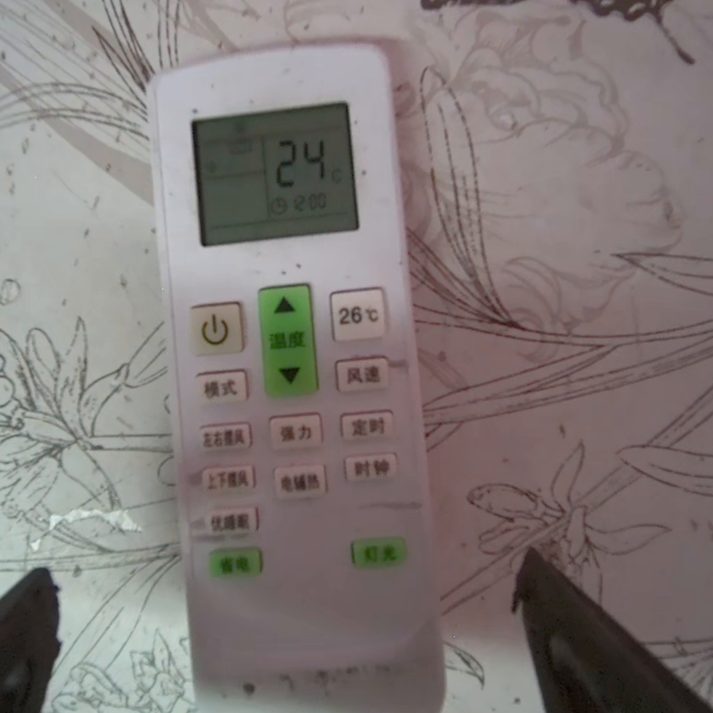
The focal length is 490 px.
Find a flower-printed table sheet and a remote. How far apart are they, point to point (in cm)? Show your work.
Flower-printed table sheet: at (695, 81), depth ≈ 11.9 cm
Remote: at (274, 141), depth ≈ 11.1 cm
Gap in the image plane ≈ 10.3 cm
Depth gap = 11.9 - 11.1 = 0.8 cm
Straight-line distance = √(gap in the image plane² + depth gap²) = √(10.3² + 0.8²) = 10.3 cm
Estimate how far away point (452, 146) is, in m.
0.122
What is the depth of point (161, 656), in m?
0.125
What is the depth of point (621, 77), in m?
0.120
